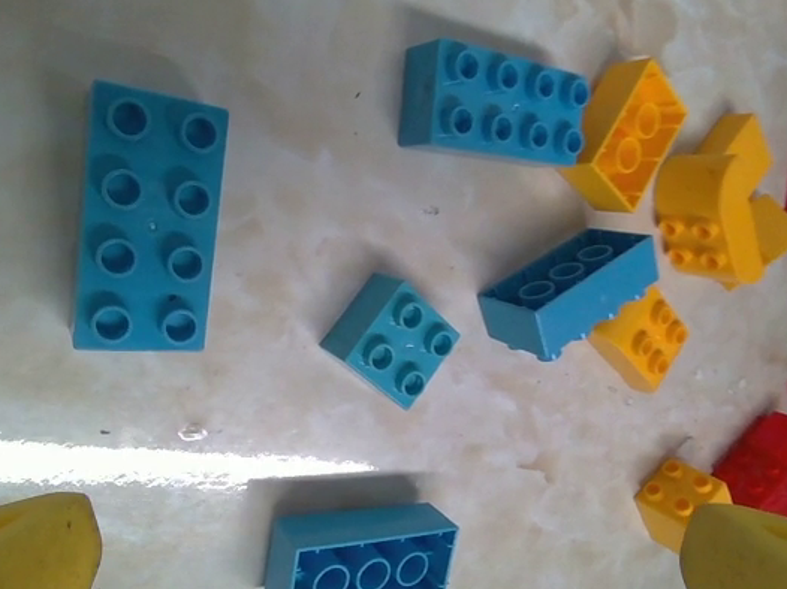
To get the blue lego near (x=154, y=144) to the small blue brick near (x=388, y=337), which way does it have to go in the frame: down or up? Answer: Down.
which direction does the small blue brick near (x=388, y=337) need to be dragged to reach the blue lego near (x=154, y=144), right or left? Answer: Left.
